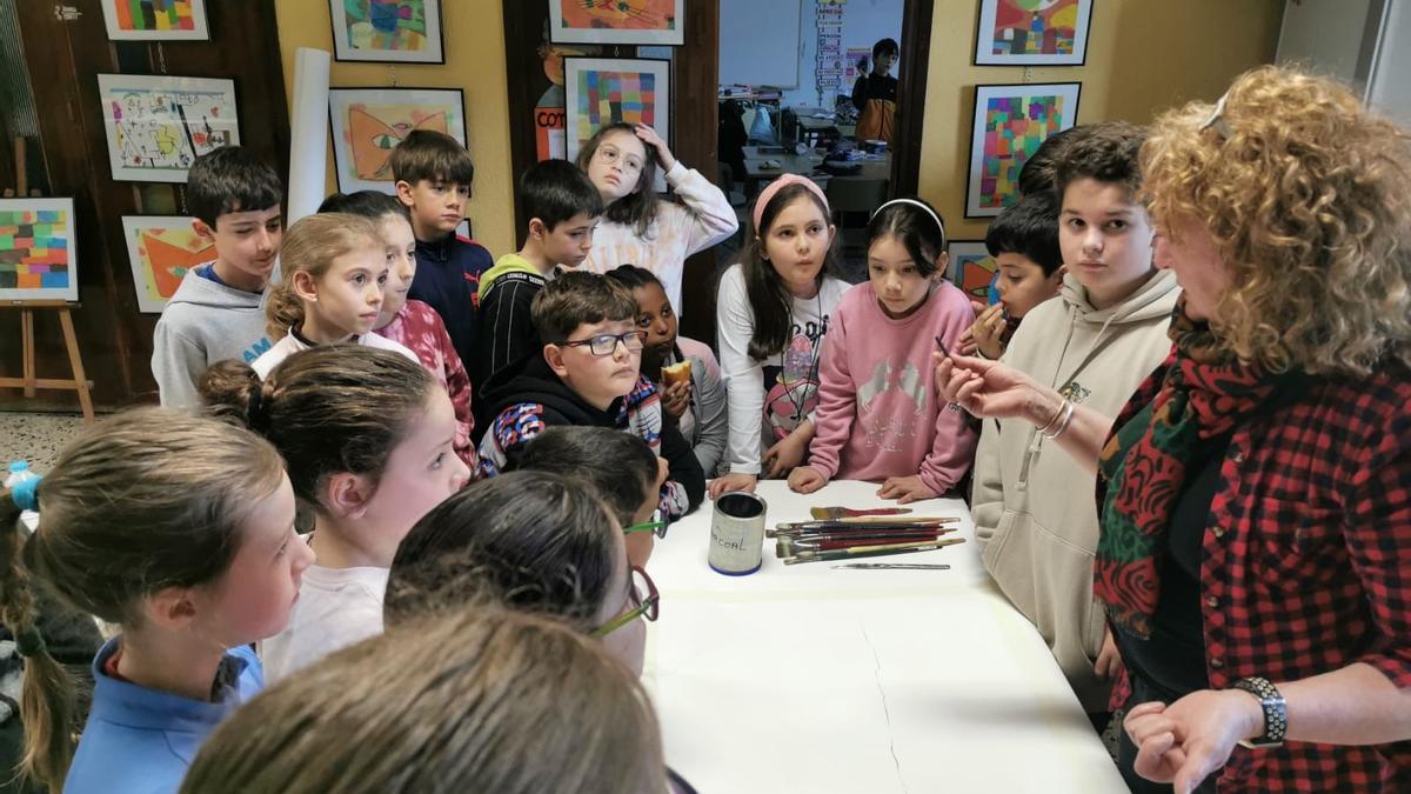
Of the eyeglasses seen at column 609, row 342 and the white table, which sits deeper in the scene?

eyeglasses

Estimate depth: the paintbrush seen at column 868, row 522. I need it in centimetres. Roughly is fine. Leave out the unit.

176

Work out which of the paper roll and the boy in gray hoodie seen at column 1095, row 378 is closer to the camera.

boy in gray hoodie

